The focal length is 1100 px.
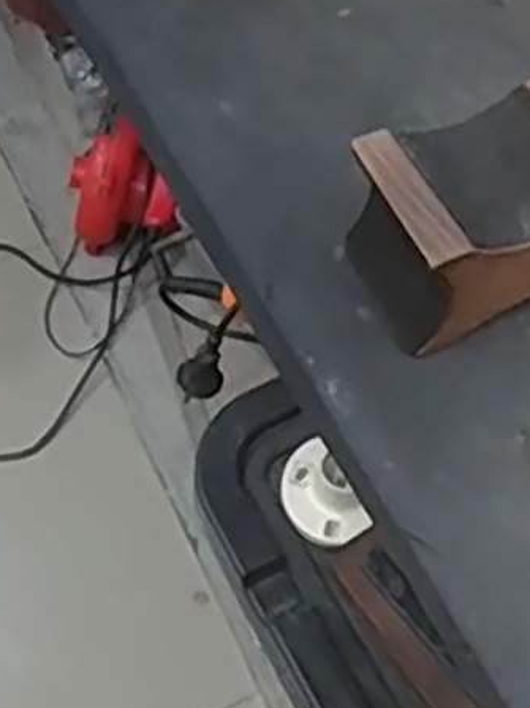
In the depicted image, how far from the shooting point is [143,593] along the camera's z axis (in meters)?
1.209

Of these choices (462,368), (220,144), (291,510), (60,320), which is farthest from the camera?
(60,320)

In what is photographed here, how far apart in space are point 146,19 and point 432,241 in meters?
0.212

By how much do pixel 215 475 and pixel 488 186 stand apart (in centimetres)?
45.4

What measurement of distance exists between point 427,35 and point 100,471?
83.4 cm

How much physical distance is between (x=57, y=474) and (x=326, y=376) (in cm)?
89.5

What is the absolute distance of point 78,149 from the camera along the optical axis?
55.38 inches

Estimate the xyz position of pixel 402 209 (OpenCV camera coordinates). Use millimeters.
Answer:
(47, -49, 374)

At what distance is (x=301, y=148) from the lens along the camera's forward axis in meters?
0.469

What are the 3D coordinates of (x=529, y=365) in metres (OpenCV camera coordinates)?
(0.098, 0.004, 0.408)

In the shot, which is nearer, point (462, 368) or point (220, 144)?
point (462, 368)

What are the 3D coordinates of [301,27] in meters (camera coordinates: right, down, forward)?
(0.017, -0.153, 0.507)

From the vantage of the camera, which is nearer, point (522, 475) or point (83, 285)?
point (522, 475)

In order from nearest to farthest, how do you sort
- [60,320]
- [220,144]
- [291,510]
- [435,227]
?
[435,227] → [220,144] → [291,510] → [60,320]

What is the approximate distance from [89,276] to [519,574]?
1047 mm

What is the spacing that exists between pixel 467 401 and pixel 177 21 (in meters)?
0.229

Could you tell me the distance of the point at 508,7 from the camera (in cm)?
51.7

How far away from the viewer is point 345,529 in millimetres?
782

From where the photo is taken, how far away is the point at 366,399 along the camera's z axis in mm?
406

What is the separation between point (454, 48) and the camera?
50.1cm

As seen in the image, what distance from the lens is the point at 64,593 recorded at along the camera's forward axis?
1.236 m

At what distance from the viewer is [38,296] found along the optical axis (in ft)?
4.458

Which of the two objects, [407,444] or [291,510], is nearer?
[407,444]
